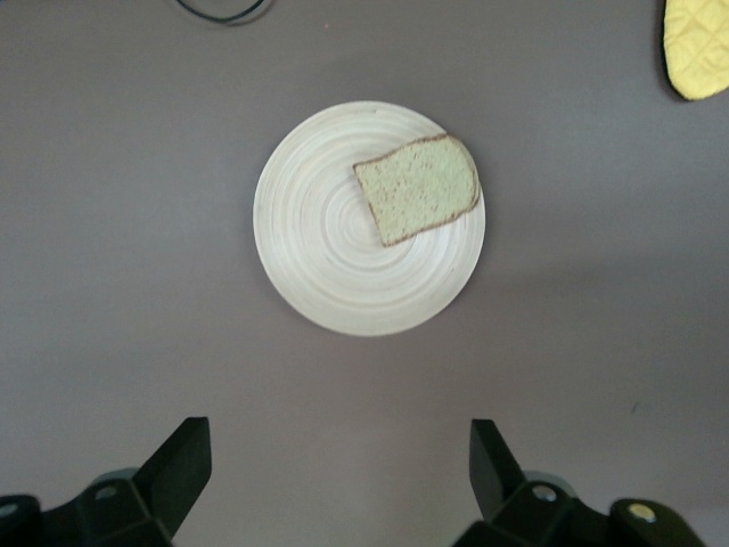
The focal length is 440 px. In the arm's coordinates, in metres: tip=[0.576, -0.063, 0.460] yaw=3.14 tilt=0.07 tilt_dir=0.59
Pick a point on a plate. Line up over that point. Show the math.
Plate: at (360, 287)
Going straight down, the gripper lands at: (380, 281)
Gap right in the image ≈ -0.028 m
Gap up in the image ≈ -0.009 m
Image right, in the arm's axes = (cos(yaw), sin(yaw)) = (cos(3.14), sin(3.14)) = (-1.000, 0.002)
Image up, in the arm's axes = (-sin(yaw), cos(yaw)) = (-0.002, -1.000)
Move = gap right × image right + gap up × image up = -0.028 × (-1.000, 0.002) + (-0.009) × (-0.002, -1.000) = (0.028, 0.009) m
Goal = tip + move = (0.576, -0.063) + (0.028, 0.009) = (0.604, -0.054) m
Distance to move = √(0.028² + 0.009²) = 0.029 m
Lined up before the move (within 0.02 m)? 0.029 ≥ 0.02, so no
